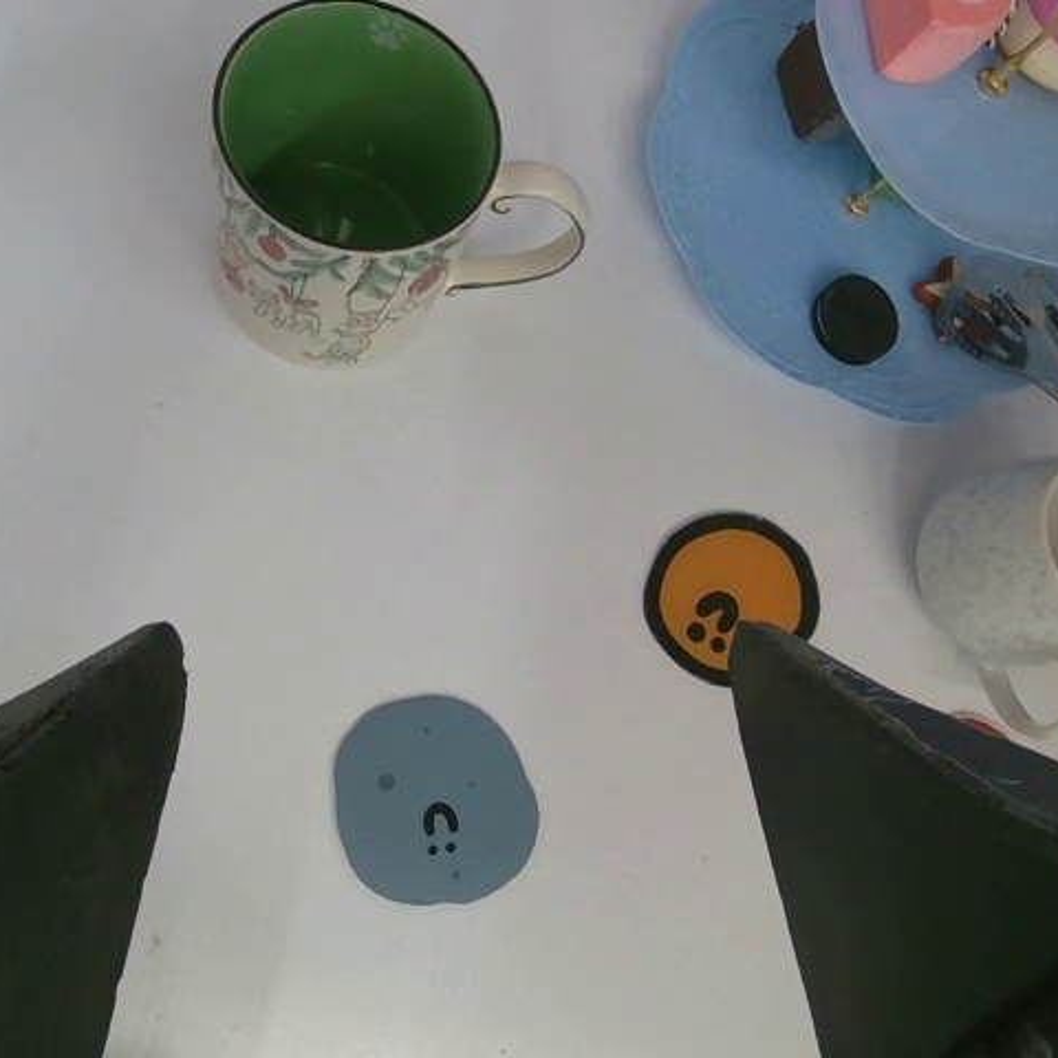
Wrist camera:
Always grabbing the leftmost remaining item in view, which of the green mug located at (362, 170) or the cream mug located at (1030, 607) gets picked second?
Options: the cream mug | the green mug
the cream mug
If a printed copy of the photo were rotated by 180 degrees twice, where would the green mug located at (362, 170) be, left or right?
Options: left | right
left
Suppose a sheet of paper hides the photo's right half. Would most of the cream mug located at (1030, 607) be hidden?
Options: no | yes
yes
